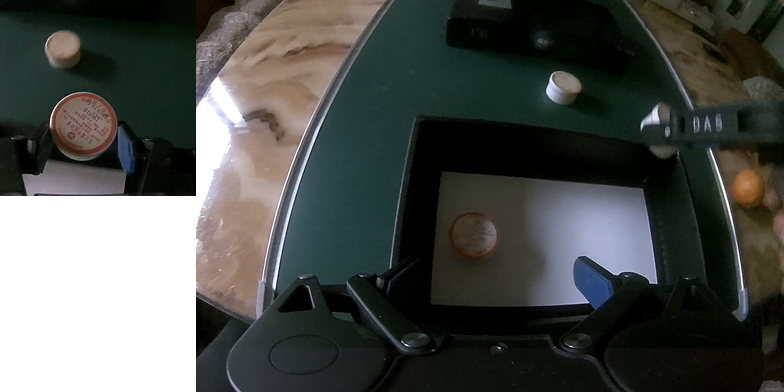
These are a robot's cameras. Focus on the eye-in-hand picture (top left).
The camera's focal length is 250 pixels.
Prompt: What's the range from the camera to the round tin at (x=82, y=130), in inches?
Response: The camera sees the round tin at (x=82, y=130) at a depth of 5.0in.

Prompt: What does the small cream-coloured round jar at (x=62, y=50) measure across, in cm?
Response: The small cream-coloured round jar at (x=62, y=50) is approximately 4.1cm in width.

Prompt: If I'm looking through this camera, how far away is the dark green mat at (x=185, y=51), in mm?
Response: The dark green mat at (x=185, y=51) has a depth from the camera of 294mm.

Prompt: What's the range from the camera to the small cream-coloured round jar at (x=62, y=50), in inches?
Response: From where the picture was taken, the small cream-coloured round jar at (x=62, y=50) is about 10.9in away.

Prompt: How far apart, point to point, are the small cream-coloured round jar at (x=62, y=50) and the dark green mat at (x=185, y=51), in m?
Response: The 3D distance between the small cream-coloured round jar at (x=62, y=50) and the dark green mat at (x=185, y=51) comes to 0.152m.

